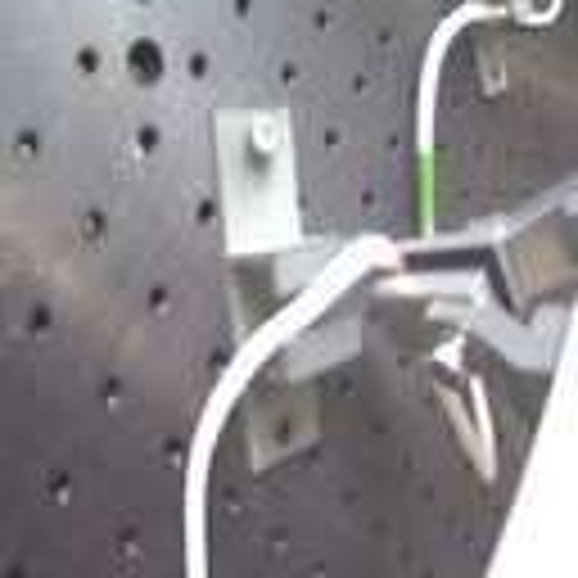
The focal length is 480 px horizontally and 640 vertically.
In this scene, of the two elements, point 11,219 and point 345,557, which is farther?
point 345,557

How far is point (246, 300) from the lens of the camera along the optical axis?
5.80 inches

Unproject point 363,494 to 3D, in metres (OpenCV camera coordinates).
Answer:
(0.029, 0.062, 0.186)

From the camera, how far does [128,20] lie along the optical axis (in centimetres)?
12.5

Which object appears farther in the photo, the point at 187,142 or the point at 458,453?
the point at 458,453

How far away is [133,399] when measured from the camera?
0.129 meters

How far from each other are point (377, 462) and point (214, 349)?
0.276 ft

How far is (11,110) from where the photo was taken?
106 millimetres

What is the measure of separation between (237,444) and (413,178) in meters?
0.114

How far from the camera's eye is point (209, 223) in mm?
144

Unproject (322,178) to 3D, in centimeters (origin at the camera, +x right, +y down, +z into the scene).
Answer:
(1.1, -3.1, 17.0)

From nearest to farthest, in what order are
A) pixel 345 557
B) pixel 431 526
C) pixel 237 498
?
1. pixel 237 498
2. pixel 345 557
3. pixel 431 526

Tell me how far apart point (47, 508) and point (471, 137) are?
8.84 inches

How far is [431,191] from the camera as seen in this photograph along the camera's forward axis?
0.193m

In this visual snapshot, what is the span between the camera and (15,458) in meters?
0.108

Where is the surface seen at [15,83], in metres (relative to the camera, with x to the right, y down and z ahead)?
(-0.073, -0.041, 0.106)

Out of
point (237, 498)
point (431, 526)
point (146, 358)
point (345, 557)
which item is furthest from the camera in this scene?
point (431, 526)

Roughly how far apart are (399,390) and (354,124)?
8.5 centimetres

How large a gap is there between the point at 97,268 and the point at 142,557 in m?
0.066

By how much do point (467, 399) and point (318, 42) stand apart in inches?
5.90

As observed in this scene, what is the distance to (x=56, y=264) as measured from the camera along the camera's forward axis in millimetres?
115

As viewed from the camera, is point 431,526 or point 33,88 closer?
point 33,88

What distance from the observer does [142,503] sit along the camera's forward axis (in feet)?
0.427
